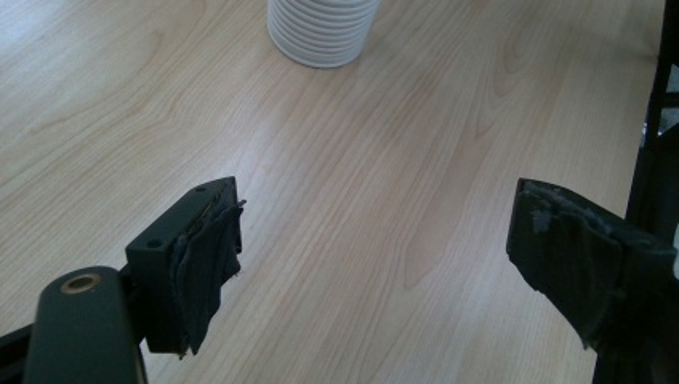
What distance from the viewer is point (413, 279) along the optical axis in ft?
0.680

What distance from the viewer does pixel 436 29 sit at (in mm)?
287

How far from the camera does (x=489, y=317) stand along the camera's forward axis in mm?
209

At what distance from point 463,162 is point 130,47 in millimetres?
235

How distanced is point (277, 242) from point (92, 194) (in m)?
0.103

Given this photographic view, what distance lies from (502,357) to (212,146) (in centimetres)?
21.2

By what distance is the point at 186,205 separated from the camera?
0.257 feet

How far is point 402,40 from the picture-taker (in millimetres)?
275

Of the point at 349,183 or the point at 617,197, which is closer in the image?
the point at 349,183

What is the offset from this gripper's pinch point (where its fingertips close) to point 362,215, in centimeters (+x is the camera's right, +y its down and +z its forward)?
(0.5, 0.7, 10.1)

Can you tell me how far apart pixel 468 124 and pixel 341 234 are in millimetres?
132

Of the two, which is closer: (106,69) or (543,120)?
(106,69)

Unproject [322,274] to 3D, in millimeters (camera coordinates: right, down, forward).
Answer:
(-9, 47, 197)

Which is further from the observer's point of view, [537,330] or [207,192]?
[537,330]

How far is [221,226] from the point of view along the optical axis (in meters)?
0.085

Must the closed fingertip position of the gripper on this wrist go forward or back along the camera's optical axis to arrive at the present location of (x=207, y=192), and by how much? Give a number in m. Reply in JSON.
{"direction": "back", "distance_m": 0.031}

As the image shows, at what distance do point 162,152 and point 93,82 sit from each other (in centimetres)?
6.4

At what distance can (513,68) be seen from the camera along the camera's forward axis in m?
0.291

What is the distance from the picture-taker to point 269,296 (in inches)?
7.34

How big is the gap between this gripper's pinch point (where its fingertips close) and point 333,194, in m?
0.103

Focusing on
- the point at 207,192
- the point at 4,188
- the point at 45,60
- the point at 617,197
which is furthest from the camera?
the point at 617,197

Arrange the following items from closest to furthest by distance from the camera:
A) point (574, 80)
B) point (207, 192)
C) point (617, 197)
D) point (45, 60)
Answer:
point (207, 192), point (45, 60), point (617, 197), point (574, 80)

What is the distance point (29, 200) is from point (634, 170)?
16.35 inches

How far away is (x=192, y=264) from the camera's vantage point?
7.3 cm

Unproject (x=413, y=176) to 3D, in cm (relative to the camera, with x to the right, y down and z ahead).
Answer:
(5.0, -1.0, 23.2)

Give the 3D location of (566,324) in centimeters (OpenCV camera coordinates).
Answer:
(14.3, 8.3, 21.8)

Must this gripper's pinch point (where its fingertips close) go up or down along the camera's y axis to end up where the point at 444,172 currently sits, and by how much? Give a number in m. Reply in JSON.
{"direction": "up", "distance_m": 0.021}
